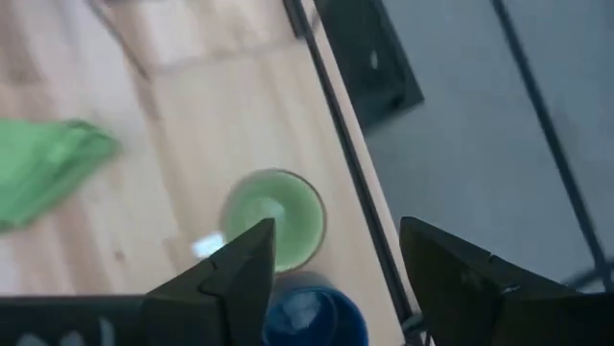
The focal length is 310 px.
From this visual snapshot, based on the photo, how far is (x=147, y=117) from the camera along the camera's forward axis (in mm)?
395

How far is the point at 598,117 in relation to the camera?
1.62 metres

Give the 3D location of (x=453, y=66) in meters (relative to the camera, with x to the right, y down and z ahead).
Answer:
(0.694, -0.513, 1.476)

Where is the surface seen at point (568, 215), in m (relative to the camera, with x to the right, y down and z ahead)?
(1.283, 0.203, 1.517)

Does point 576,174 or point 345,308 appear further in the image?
point 576,174

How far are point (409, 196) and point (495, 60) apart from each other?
0.85 meters

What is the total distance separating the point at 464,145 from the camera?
1437 millimetres

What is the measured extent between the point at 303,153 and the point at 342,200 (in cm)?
7.6

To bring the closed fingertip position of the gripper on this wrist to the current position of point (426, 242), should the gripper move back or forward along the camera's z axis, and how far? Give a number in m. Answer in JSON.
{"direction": "back", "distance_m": 0.023}

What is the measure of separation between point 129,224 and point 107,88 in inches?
6.78

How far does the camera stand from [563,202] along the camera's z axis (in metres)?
1.52

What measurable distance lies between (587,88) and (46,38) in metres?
2.21

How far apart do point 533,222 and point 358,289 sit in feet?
4.88

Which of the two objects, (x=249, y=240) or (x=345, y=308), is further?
(x=345, y=308)

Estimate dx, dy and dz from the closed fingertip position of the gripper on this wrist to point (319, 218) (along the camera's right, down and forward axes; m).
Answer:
(0.000, 0.020, 0.164)

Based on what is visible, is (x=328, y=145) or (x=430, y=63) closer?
(x=328, y=145)

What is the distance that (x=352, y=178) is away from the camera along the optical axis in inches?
15.87

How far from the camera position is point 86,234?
0.36 m

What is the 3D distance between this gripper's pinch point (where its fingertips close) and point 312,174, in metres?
0.27

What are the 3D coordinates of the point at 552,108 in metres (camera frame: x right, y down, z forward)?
(1.244, -0.337, 1.570)

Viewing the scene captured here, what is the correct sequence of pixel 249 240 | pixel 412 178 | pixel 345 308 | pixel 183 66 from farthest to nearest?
pixel 412 178 → pixel 183 66 → pixel 345 308 → pixel 249 240

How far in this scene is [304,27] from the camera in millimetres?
433

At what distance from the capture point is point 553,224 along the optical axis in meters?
1.49

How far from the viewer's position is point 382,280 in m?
0.39

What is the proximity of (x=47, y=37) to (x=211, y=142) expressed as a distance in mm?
249

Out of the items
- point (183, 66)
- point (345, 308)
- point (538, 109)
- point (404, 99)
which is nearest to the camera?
point (345, 308)

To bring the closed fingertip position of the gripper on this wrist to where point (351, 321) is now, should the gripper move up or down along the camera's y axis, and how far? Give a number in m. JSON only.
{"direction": "down", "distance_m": 0.127}
